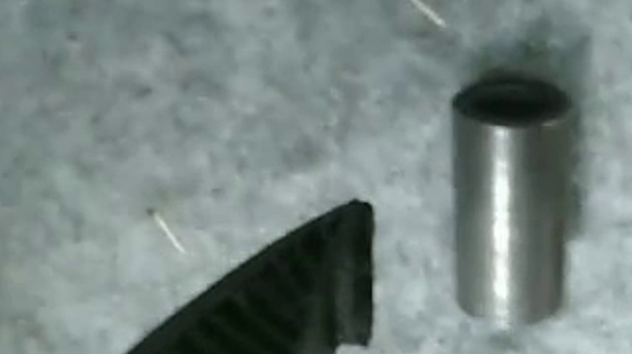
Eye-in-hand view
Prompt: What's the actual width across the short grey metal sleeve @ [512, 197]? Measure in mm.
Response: Just about 17 millimetres.

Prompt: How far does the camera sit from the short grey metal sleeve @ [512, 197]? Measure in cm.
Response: Roughly 12.9 centimetres from the viewpoint.

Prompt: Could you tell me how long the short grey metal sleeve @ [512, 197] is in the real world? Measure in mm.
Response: Roughly 39 millimetres.

